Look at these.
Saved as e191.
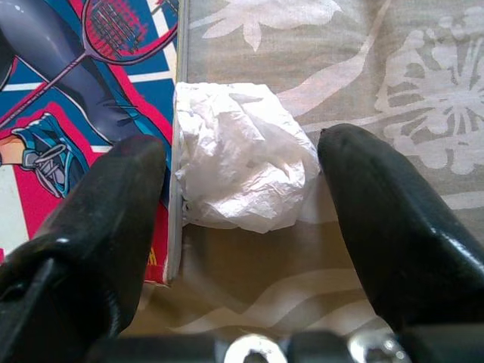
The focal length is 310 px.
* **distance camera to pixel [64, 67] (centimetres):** 11.6
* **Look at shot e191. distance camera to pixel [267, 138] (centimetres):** 9.1
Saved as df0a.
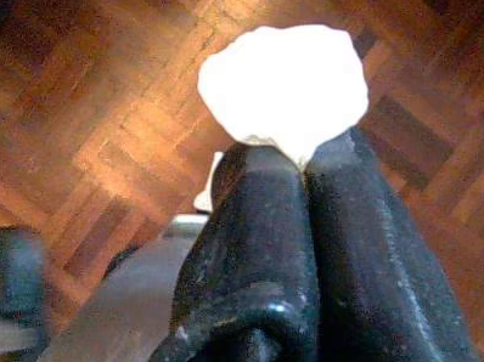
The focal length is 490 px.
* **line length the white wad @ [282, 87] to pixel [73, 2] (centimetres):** 64.8
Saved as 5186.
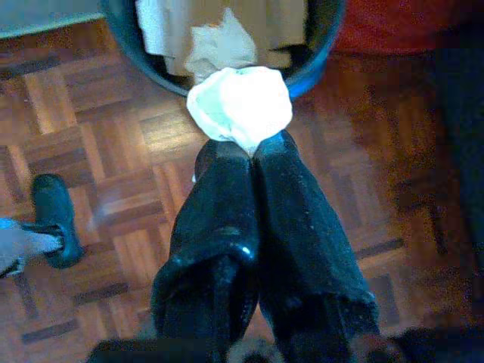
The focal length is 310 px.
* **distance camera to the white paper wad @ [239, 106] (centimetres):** 7.3
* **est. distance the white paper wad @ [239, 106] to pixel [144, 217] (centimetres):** 62.2
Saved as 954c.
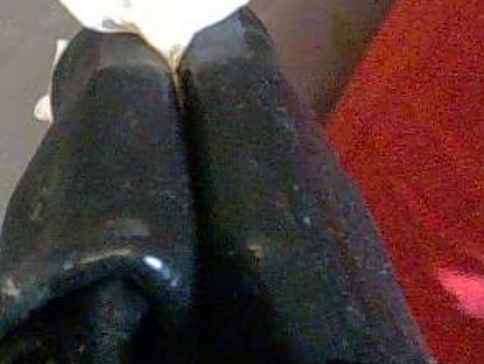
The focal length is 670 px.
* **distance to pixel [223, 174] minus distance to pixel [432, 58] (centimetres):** -18.3
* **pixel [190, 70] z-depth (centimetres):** 7.5
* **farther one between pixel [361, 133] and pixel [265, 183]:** pixel [361, 133]
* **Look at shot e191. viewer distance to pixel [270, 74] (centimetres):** 11.4
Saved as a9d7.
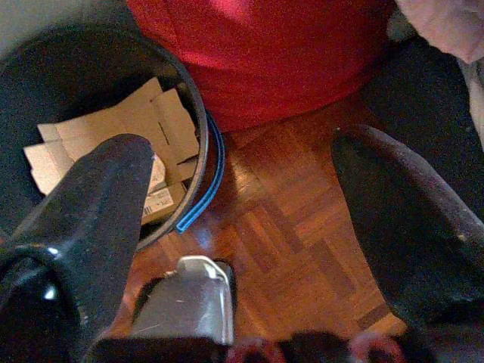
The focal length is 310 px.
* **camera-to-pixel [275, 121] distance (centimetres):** 62.5
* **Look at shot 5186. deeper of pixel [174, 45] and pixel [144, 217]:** pixel [144, 217]
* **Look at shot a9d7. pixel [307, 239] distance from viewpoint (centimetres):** 60.8
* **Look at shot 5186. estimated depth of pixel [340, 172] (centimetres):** 66.9
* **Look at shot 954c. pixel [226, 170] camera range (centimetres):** 6.1
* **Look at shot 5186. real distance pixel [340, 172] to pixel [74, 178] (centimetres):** 57.1
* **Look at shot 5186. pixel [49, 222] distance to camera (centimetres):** 61.8
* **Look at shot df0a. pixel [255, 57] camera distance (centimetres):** 8.1
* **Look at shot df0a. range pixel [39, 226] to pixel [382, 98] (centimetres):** 48.6
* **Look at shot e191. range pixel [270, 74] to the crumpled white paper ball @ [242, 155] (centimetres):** 4.2
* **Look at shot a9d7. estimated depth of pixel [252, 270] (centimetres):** 60.6
